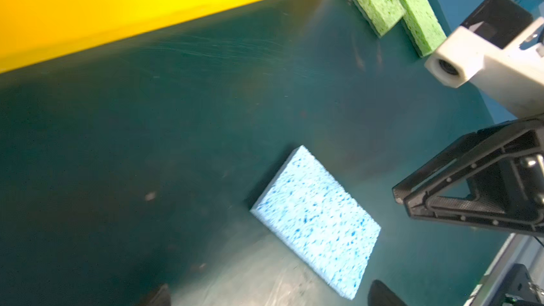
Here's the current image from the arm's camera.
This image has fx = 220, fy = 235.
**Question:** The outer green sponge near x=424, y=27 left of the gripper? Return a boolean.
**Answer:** False

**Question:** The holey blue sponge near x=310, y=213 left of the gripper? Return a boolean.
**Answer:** False

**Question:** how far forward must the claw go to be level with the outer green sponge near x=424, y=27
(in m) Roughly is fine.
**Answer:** 0.34 meters.

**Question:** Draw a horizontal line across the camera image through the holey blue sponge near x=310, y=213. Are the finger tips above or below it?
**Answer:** Below.

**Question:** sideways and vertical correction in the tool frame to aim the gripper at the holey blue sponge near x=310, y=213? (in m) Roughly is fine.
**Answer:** Right by 0.04 meters, down by 0.04 meters.

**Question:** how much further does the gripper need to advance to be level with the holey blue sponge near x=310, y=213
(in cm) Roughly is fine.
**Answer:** 9 centimeters.

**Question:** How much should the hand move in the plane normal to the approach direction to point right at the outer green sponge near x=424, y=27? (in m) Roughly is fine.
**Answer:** Right by 0.26 meters, up by 0.12 meters.

